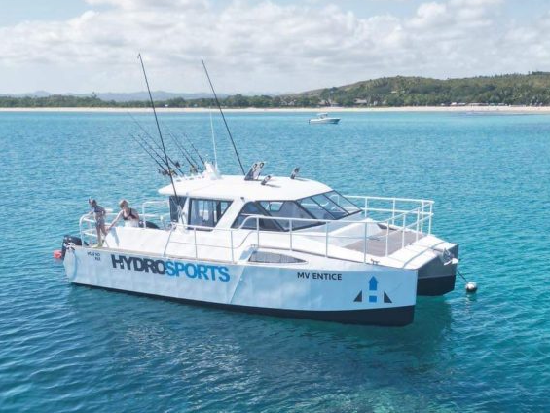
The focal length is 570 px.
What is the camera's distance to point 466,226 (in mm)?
26754

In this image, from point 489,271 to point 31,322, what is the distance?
15.1 metres

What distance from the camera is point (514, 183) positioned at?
40.4m

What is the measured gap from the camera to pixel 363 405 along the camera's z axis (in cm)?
1198

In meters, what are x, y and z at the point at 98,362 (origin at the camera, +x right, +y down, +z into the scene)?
(-4.34, 3.85, 14.15)

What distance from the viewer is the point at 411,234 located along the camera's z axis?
18009mm

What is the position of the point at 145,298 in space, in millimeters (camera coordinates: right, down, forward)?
(-4078, 2898, 18025)

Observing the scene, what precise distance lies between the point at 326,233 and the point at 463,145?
65278 mm

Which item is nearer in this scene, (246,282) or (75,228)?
(246,282)

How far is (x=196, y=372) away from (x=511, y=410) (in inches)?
276

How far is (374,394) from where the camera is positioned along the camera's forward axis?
40.8 feet

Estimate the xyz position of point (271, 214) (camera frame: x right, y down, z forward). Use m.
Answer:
(-0.11, 0.25, 16.92)

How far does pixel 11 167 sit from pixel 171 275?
42.7 meters

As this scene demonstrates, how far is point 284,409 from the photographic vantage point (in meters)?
12.0

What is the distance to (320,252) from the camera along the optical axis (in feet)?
50.8

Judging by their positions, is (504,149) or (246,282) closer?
(246,282)

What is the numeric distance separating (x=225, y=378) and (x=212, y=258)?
418cm

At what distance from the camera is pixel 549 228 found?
26.3 meters

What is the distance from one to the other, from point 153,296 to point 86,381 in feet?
15.8

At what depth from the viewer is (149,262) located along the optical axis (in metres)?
17.4

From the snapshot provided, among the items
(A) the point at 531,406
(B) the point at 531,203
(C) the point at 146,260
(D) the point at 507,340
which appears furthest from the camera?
(B) the point at 531,203

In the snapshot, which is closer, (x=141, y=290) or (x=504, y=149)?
(x=141, y=290)

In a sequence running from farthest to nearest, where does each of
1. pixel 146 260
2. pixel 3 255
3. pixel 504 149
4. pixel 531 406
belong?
pixel 504 149, pixel 3 255, pixel 146 260, pixel 531 406
